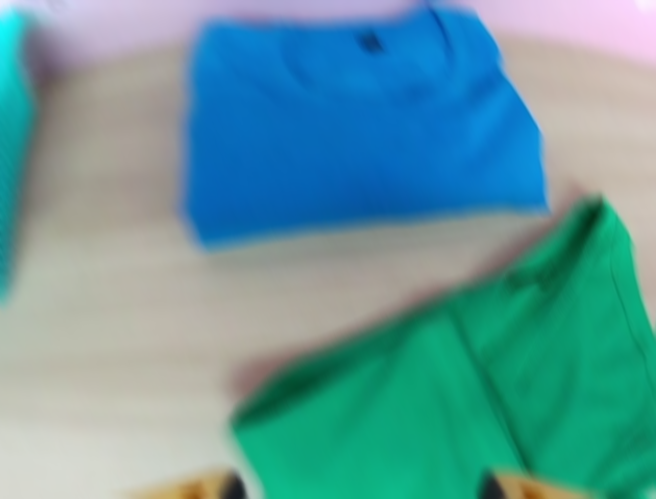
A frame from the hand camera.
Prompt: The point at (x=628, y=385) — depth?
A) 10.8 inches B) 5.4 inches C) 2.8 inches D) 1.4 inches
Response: A)

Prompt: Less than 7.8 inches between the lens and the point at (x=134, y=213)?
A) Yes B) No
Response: B)

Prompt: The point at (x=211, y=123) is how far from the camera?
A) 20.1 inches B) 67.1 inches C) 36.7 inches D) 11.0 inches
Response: D)

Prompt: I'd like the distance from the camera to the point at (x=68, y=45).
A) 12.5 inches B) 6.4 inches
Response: A)

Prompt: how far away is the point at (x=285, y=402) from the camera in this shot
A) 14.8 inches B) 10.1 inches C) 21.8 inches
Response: B)

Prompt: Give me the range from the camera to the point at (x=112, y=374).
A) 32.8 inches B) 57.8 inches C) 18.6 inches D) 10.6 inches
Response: D)

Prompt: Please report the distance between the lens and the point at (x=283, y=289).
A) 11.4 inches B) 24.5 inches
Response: A)

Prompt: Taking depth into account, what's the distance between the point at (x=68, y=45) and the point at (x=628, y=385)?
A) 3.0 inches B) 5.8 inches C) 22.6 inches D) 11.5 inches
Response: C)

